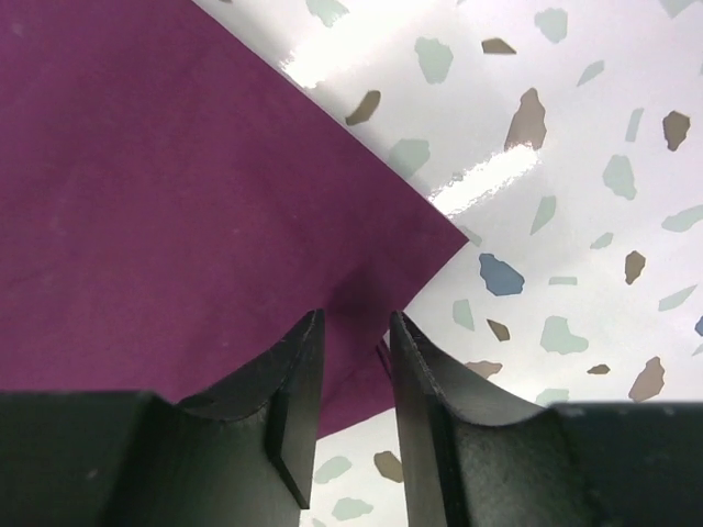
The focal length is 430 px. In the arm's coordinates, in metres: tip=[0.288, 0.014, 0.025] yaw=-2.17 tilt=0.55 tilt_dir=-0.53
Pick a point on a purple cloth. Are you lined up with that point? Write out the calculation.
Purple cloth: at (189, 208)
Going straight down, the gripper lands at: (358, 304)
Error right in the picture ≈ -0.058 m
Error up in the picture ≈ 0.038 m
Picture right, in the arm's axes = (cos(yaw), sin(yaw)) = (cos(-2.17), sin(-2.17)) = (-0.564, -0.826)
Picture up, in the arm's axes = (-sin(yaw), cos(yaw)) = (0.826, -0.564)
Move = error right · picture right + error up · picture up = -0.058 · (-0.564, -0.826) + 0.038 · (0.826, -0.564) = (0.064, 0.026) m
Goal = tip + move = (0.288, 0.014) + (0.064, 0.026) = (0.352, 0.040) m
Length of the move = √(0.064² + 0.026²) = 0.069 m
Lined up (within 0.02 m)? 0.069 ≥ 0.02, so no
